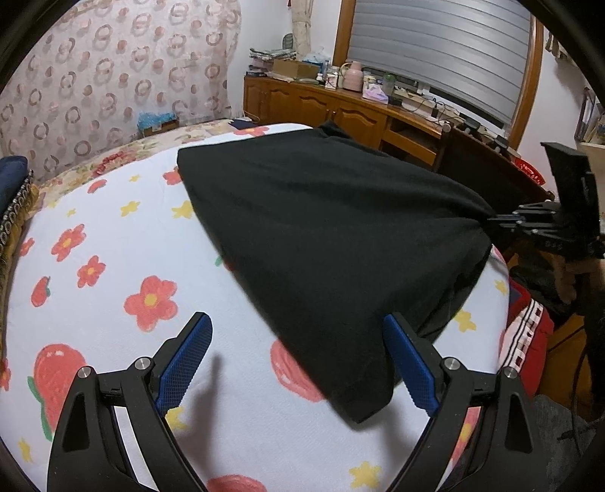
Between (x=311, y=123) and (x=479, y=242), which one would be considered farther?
(x=311, y=123)

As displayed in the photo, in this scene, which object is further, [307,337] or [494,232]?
[494,232]

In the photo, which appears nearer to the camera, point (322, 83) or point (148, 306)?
point (148, 306)

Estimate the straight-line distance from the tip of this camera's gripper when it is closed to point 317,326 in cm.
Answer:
1.6

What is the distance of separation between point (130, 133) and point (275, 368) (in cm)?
210.1

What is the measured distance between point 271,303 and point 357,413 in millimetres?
90

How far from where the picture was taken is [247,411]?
0.11 m

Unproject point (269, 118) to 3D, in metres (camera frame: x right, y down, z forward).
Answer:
(-0.221, -1.147, 1.732)

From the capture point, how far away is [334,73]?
4.014 ft

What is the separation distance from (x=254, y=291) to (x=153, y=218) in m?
0.14

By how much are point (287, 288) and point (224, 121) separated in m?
1.49

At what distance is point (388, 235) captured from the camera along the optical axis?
18.3cm

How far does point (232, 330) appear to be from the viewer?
14.5cm

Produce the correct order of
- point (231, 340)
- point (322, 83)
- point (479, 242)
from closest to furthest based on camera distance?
point (231, 340), point (479, 242), point (322, 83)

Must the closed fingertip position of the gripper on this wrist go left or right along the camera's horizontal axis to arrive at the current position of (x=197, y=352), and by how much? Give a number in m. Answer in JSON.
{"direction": "left", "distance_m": 0.045}

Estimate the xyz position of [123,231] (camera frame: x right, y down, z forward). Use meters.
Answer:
(-0.174, -0.022, 0.187)

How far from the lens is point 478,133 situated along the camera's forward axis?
0.81 metres

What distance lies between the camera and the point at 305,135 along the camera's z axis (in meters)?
0.33

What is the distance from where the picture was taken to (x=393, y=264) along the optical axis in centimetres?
15.9

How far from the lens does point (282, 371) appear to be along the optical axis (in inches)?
5.18

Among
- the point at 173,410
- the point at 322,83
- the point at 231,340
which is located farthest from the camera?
the point at 322,83

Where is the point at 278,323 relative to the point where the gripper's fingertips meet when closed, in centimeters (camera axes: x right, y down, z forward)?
(-1.1, 1.0, 1.6)

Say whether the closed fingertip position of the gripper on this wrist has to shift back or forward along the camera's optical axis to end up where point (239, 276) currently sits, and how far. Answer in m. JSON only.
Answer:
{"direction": "forward", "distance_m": 0.044}

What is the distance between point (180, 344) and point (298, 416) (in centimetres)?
8.1

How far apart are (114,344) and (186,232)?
119 millimetres

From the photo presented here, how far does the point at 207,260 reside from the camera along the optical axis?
181 mm

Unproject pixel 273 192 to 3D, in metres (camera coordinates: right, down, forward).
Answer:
(-0.021, -0.059, 0.219)
